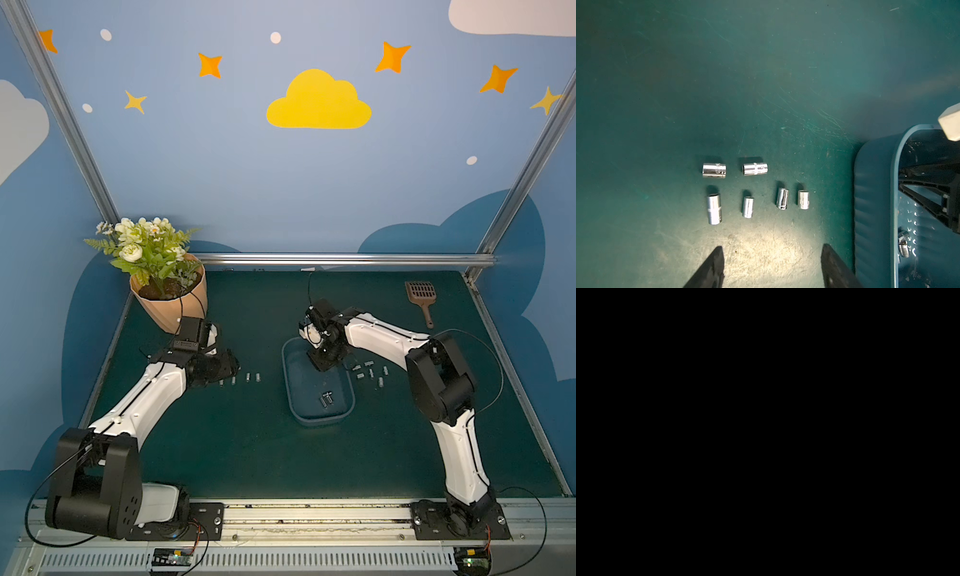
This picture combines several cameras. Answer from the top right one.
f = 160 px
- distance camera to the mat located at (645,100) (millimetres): 144
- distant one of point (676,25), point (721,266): point (676,25)
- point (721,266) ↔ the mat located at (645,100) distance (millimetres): 139
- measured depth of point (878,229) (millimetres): 172
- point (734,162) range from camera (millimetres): 167
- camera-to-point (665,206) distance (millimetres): 147
